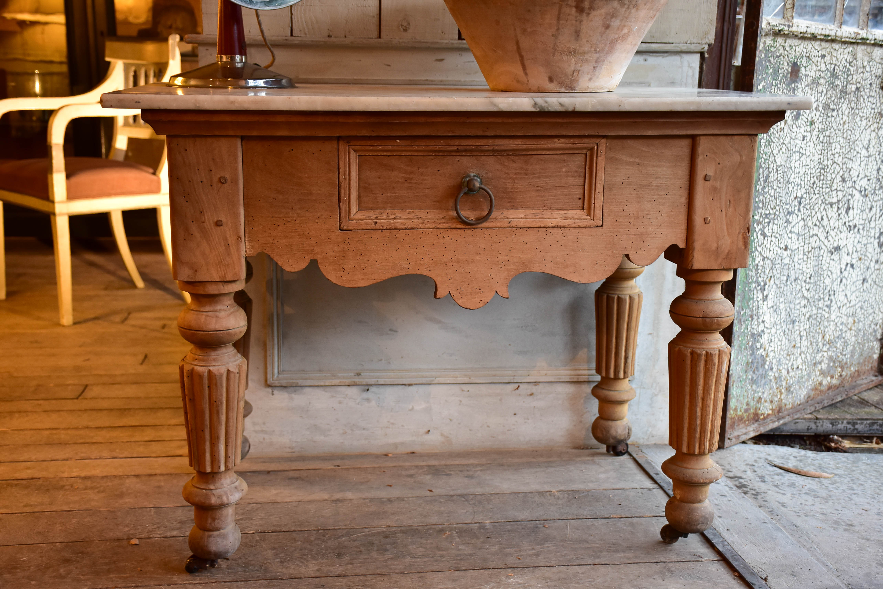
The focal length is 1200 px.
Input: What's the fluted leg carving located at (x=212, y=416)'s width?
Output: 0.09 metres
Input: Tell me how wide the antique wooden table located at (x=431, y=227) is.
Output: 0.95 metres
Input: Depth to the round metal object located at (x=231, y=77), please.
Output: 2.10 metres
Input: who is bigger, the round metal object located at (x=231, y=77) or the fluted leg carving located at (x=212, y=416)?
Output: the fluted leg carving
